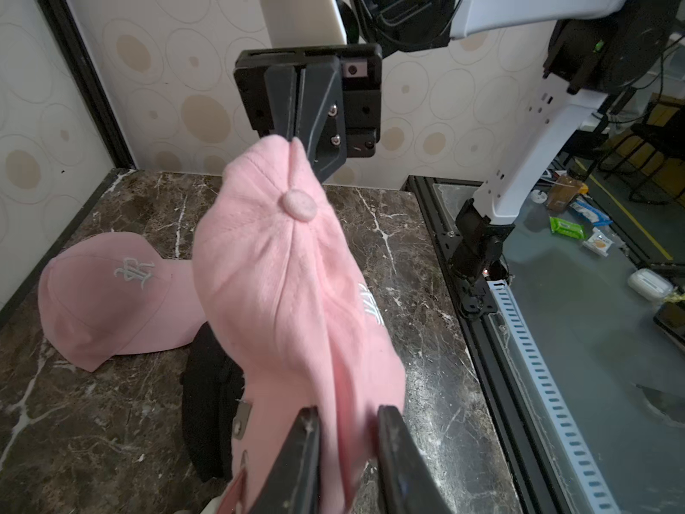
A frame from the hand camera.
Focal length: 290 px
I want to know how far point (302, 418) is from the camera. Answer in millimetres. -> 86 mm
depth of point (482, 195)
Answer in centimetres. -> 47.2 cm
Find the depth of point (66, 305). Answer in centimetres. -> 37.3 cm
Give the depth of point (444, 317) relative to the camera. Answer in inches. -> 20.5 in
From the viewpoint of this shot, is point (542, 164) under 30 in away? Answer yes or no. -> Yes
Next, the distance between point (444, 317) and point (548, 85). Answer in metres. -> 0.356 m
